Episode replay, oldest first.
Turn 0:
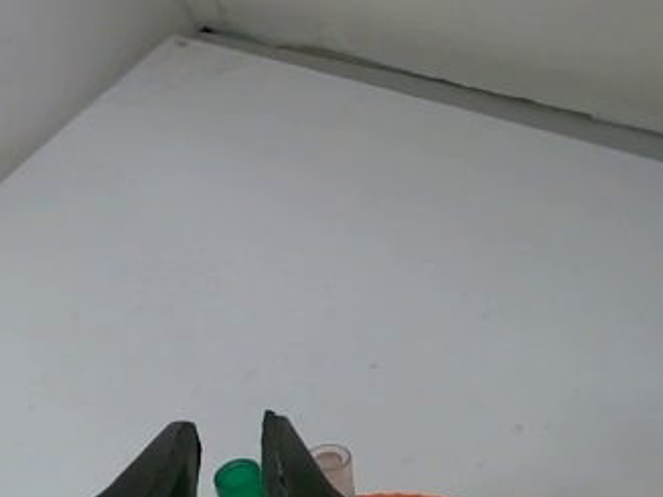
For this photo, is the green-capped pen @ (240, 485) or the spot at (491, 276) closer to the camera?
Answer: The green-capped pen @ (240, 485) is the nearer one.
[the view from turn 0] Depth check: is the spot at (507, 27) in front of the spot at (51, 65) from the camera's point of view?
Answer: yes
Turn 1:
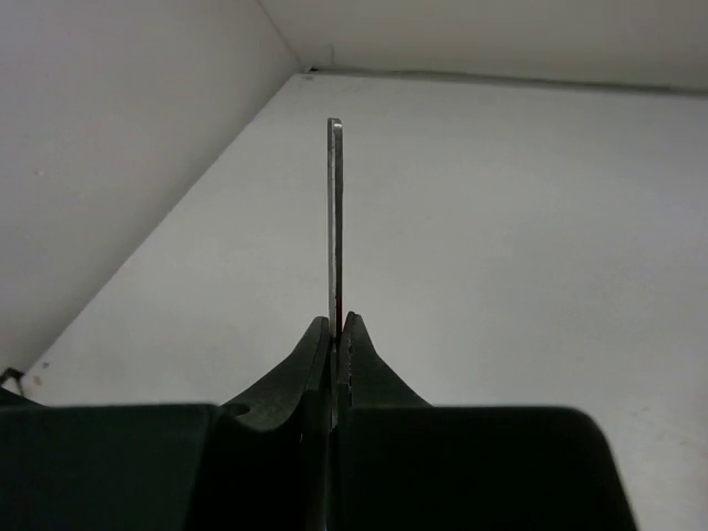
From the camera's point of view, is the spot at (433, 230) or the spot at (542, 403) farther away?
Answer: The more distant is the spot at (433, 230).
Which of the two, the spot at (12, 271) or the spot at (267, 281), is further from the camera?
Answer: The spot at (12, 271) is further away.
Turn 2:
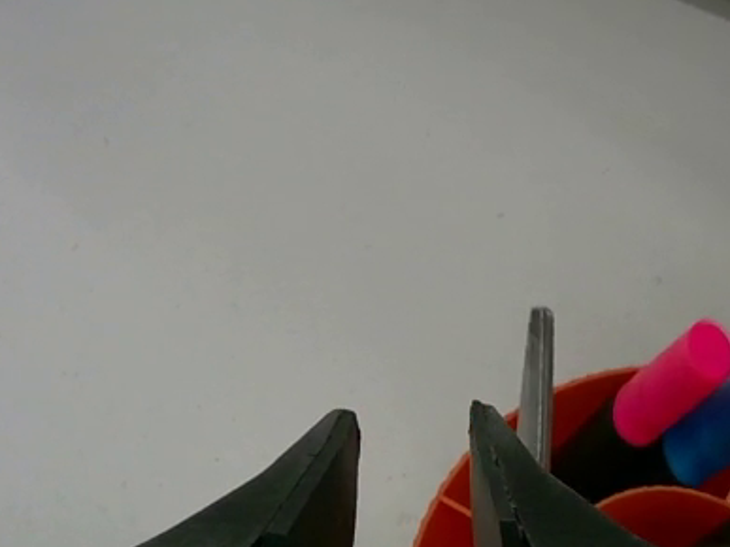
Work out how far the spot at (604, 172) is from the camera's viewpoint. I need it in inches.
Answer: I'd estimate 14.4 inches.
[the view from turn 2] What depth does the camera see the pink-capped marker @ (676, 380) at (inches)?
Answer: Somewhere near 7.3 inches.
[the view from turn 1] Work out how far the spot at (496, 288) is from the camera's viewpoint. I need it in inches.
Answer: Its depth is about 15.2 inches.
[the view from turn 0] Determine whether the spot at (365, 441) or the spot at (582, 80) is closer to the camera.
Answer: Should be the spot at (365, 441).
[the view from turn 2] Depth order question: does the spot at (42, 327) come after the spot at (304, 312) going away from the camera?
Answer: yes
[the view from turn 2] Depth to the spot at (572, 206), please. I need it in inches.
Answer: Approximately 14.3 inches.
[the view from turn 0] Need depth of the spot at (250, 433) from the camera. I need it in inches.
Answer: Approximately 15.6 inches.
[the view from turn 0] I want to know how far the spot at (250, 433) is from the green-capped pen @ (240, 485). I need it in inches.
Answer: roughly 10.6 inches
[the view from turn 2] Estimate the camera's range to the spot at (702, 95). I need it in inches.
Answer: Close to 14.5 inches.
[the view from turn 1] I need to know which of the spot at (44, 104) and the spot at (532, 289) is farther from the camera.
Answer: It would be the spot at (44, 104).
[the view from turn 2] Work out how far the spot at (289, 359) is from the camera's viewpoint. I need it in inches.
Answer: 14.8 inches, roughly.
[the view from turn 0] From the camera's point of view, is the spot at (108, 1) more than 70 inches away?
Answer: no
